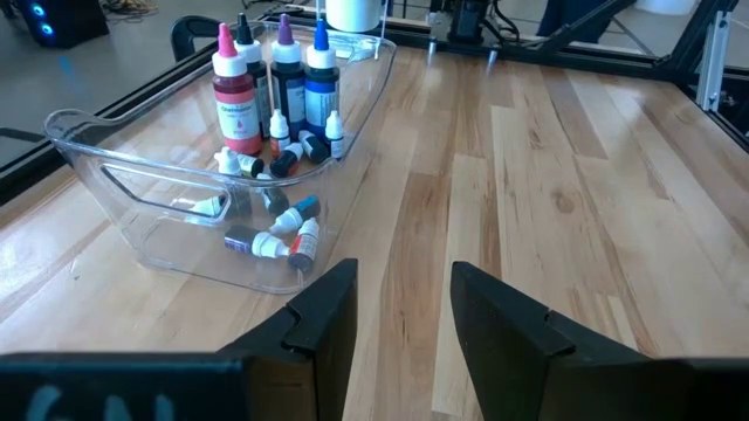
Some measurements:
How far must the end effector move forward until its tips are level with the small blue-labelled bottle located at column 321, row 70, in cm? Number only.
28.4
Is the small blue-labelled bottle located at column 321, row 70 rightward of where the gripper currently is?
no
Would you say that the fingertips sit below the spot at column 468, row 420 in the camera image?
no
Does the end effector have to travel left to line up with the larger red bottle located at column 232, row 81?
yes
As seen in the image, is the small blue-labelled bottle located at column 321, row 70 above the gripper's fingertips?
yes
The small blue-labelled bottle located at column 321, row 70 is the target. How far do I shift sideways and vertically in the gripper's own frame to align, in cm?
left by 6.4, then up by 6.1
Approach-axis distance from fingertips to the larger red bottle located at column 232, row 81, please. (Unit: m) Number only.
0.254
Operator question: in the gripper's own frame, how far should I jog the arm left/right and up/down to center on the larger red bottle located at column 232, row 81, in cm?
left by 13.8, then up by 5.2
